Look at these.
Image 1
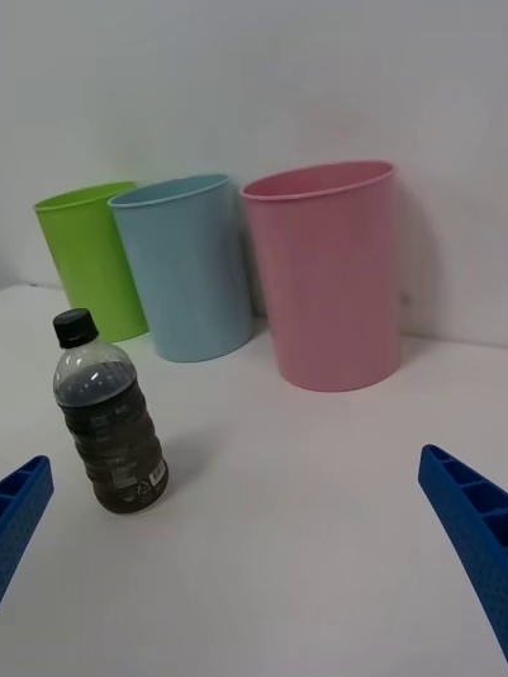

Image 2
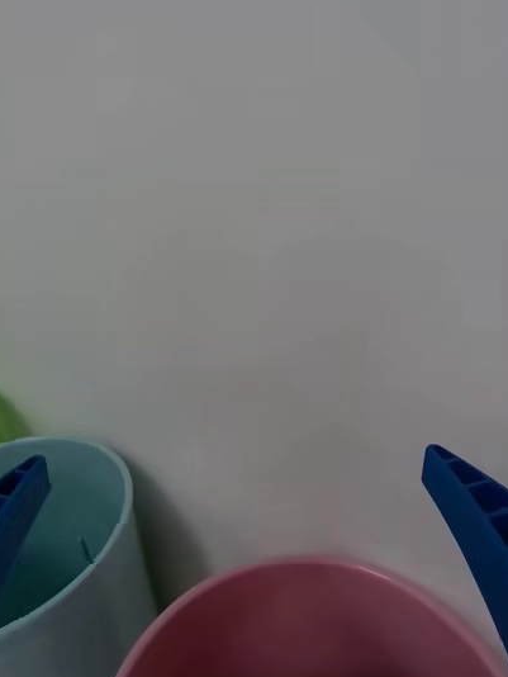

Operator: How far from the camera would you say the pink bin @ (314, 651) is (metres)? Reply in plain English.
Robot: From the lens, the pink bin @ (314, 651) is about 0.268 metres away.
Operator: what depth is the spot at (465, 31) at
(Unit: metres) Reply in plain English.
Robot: In camera coordinates, the spot at (465, 31) has a depth of 0.146 metres.
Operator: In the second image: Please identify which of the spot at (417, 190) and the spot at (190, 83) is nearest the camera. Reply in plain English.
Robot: Of the spot at (417, 190) and the spot at (190, 83), the shallower in depth is the spot at (417, 190).
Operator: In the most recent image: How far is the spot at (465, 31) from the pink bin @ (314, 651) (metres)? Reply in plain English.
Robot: As the crow flies, the spot at (465, 31) to the pink bin @ (314, 651) is 0.286 metres.
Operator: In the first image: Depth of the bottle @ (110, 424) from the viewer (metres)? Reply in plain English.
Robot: Measured from the camera, the bottle @ (110, 424) is 0.397 metres away.
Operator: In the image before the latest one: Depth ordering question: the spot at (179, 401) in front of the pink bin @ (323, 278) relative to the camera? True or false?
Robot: false
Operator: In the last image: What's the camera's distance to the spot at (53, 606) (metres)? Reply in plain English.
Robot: From where the picture was taken, the spot at (53, 606) is about 0.257 metres away.
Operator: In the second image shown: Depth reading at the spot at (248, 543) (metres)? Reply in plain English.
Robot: From where the picture was taken, the spot at (248, 543) is about 0.321 metres away.
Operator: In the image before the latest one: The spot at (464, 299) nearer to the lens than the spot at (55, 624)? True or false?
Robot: false
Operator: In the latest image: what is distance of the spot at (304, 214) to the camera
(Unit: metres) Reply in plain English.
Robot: The distance from the camera to the spot at (304, 214) comes out to 0.200 metres.
